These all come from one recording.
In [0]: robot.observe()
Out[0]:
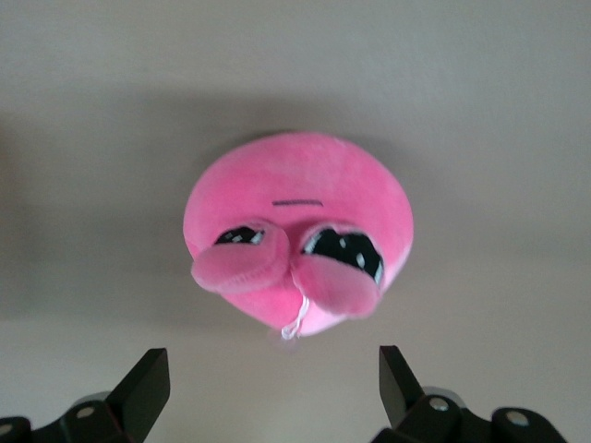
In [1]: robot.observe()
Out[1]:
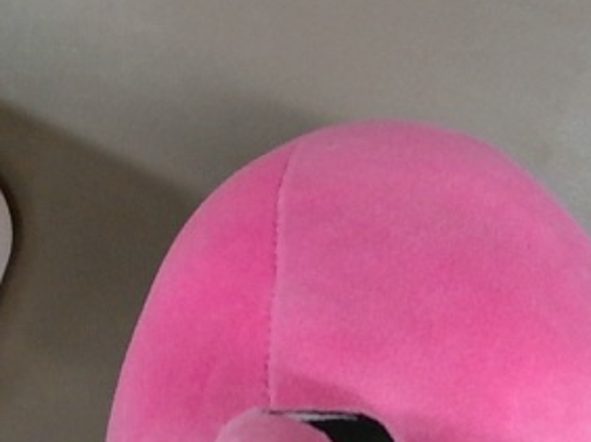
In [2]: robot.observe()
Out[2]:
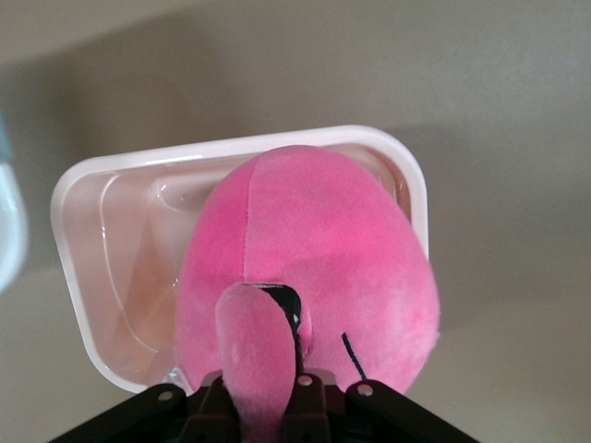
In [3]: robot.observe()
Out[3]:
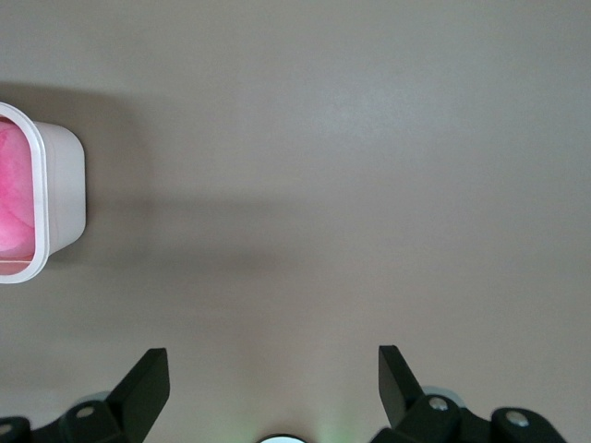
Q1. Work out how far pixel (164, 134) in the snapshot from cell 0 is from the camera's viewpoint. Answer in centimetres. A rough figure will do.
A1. Approximately 35 centimeters.

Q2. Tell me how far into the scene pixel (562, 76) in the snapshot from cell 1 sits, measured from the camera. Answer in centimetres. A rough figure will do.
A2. Approximately 39 centimeters.

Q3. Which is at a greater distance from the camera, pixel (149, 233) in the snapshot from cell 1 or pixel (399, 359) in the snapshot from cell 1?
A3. Pixel (149, 233) in the snapshot from cell 1.

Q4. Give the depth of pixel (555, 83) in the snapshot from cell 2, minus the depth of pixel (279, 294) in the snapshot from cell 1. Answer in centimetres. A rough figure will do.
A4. 17 centimeters.

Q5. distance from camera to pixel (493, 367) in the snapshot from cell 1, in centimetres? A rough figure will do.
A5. Approximately 19 centimeters.

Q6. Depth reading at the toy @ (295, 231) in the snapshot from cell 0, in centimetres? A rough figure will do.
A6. Approximately 24 centimeters.

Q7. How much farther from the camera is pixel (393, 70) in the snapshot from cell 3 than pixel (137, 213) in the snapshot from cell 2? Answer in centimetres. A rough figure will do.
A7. 13 centimeters.

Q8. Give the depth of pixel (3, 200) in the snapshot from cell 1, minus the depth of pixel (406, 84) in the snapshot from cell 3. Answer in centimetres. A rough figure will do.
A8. -10 centimeters.

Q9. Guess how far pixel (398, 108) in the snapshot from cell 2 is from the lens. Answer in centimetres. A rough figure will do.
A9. Approximately 39 centimeters.

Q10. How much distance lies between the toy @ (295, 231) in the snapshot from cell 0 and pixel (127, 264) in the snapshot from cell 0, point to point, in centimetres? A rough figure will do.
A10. Approximately 26 centimeters.

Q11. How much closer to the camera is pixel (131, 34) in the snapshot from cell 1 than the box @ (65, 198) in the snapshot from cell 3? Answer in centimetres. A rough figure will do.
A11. 7 centimeters.

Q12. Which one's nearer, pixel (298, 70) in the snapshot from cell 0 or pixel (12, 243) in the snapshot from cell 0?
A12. Pixel (298, 70) in the snapshot from cell 0.

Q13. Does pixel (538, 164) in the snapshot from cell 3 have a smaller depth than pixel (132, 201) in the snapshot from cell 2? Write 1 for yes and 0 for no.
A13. 0

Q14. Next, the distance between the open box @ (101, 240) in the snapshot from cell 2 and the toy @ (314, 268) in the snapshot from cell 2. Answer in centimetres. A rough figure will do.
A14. Approximately 28 centimeters.

